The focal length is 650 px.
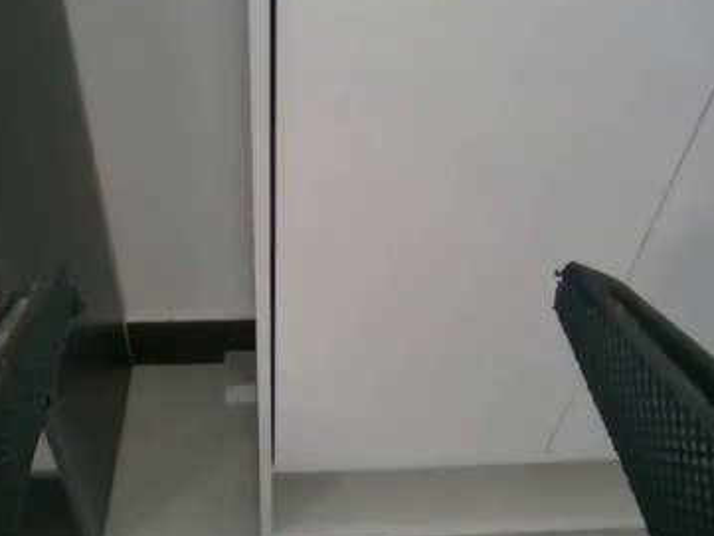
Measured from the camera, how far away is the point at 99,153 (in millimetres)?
642

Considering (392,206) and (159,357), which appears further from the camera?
(159,357)

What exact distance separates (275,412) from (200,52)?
33.7cm

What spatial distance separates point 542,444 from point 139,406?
46.4cm

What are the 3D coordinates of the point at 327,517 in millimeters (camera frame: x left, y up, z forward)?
(32, -261, 662)

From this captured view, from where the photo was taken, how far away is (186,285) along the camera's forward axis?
2.505 feet

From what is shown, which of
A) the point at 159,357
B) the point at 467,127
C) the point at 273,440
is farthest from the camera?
the point at 159,357

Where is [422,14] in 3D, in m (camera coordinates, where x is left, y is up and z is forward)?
(-0.031, 0.124, 0.334)

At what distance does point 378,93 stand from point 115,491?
1.758ft

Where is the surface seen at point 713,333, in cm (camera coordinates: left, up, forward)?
(-26.4, -5.0, 52.1)

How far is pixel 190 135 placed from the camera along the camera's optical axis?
0.646m

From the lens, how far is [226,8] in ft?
1.898

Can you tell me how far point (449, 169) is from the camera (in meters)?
0.391

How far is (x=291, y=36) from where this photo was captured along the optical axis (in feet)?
1.080

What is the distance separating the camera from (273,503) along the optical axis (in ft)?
2.157

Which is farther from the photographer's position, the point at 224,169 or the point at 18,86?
the point at 224,169

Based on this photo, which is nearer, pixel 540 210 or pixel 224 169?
pixel 540 210

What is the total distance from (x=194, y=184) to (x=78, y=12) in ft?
0.654

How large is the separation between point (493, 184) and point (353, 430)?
0.791 ft

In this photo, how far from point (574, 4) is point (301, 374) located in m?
0.293

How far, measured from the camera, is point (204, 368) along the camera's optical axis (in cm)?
82.2

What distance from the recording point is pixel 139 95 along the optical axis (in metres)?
0.614

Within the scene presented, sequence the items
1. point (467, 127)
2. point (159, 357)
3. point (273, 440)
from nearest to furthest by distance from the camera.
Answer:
point (467, 127), point (273, 440), point (159, 357)
